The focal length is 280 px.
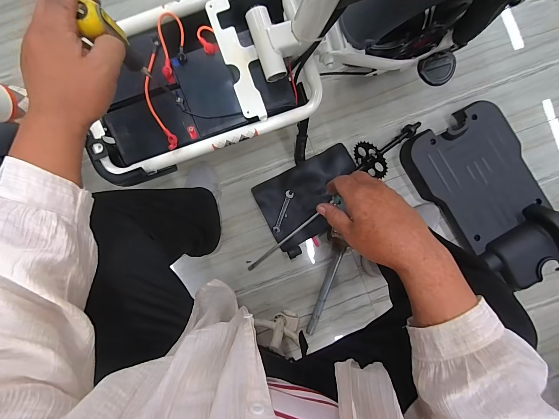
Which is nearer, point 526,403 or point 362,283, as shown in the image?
point 526,403

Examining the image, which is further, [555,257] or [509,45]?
[509,45]

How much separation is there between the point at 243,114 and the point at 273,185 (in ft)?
0.928

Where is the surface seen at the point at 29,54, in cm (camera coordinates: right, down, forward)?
(-22.3, -13.9, 25.3)

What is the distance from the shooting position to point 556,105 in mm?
798

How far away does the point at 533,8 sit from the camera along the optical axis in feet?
2.602

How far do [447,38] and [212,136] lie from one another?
504mm

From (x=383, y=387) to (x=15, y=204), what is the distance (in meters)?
0.376

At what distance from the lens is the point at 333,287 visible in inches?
30.02

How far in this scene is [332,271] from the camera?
752mm

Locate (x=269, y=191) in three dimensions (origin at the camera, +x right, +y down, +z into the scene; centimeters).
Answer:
(-2.8, -5.1, 77.3)

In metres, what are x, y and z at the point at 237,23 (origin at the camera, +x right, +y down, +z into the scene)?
(-0.074, -0.335, 0.504)

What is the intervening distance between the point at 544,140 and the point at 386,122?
0.433 meters

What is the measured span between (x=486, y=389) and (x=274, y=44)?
1.748 ft

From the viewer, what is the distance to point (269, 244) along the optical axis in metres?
0.771

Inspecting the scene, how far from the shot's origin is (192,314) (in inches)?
16.74

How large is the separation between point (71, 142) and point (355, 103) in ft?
2.360

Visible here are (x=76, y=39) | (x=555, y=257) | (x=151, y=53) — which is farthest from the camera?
(x=555, y=257)

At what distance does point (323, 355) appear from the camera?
1.450ft

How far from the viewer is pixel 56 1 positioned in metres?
0.244

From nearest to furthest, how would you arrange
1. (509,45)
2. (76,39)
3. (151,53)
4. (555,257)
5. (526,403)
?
(526,403) → (76,39) → (151,53) → (555,257) → (509,45)

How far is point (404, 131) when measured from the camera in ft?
2.504

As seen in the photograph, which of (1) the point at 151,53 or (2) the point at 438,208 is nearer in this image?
(1) the point at 151,53
